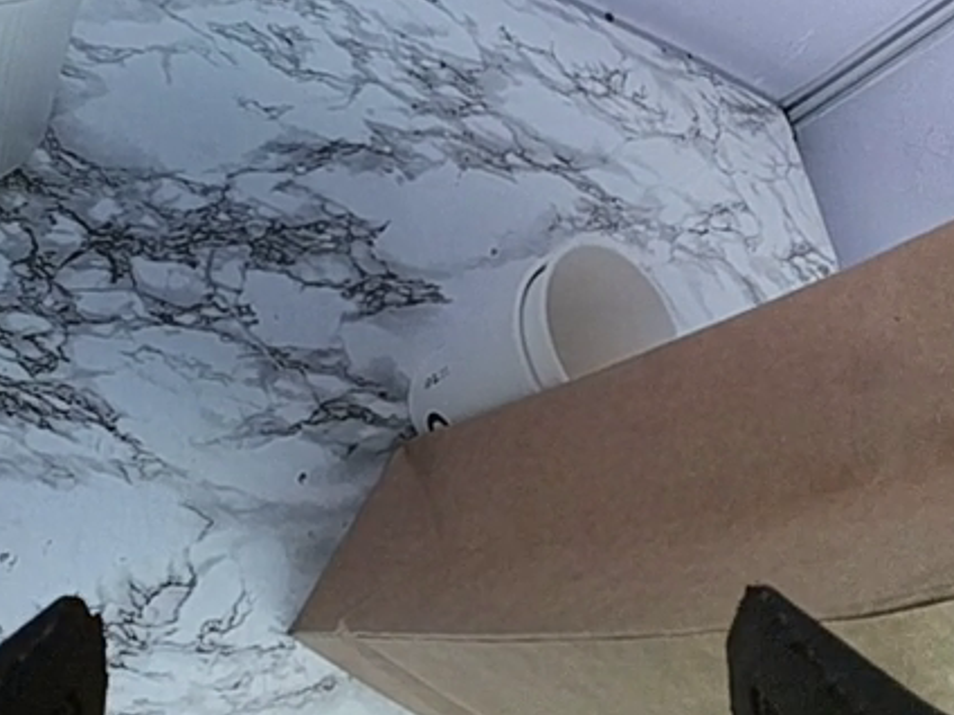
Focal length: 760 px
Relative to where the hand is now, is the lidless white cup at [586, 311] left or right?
right
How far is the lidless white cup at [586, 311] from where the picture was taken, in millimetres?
353
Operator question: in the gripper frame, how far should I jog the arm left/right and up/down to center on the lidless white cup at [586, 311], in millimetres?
83 to the right / 87 down
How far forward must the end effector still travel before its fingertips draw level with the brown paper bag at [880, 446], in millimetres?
53
